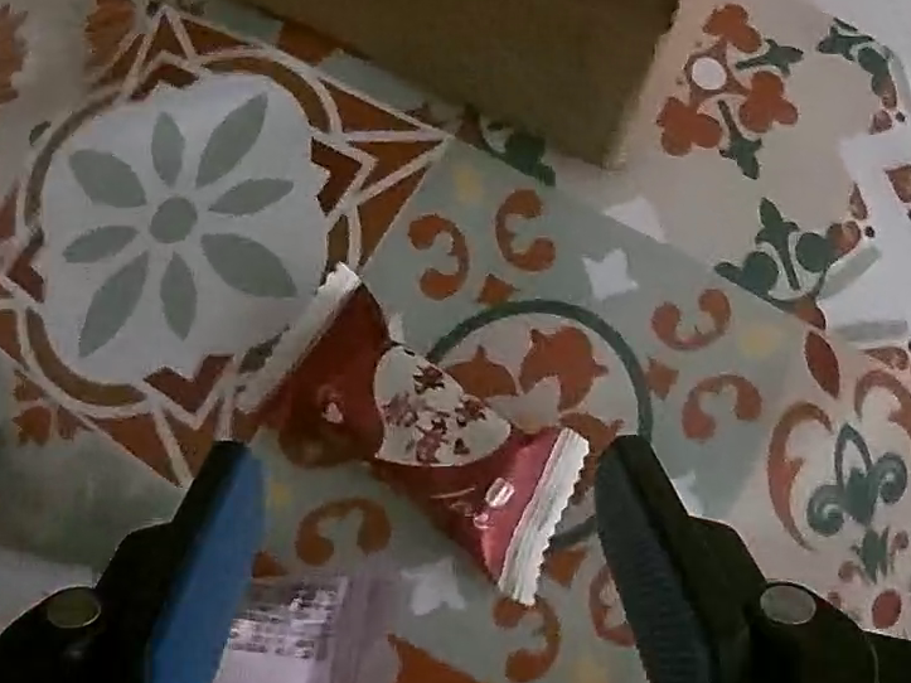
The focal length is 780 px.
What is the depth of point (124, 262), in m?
0.170
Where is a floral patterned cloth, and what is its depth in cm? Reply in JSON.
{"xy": [5, 159], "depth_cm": 18.1}
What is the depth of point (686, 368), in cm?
15.6
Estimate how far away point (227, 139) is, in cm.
18.0
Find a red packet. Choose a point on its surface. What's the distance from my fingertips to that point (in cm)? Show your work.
Where the fingertips would meet: at (432, 470), depth ≈ 12.9 cm
Red packet: at (340, 392), depth ≈ 14.0 cm
Ahead = object depth - fingertip depth = 14.0 - 12.9 = 1.1 cm
Right of the fingertips ≈ -1.7 cm
Down from the fingertips ≈ -1.2 cm
Distance = √(ahead² + right² + down²) = √(1.1² + (-1.7)² + (-1.2)²) = 2.4 cm
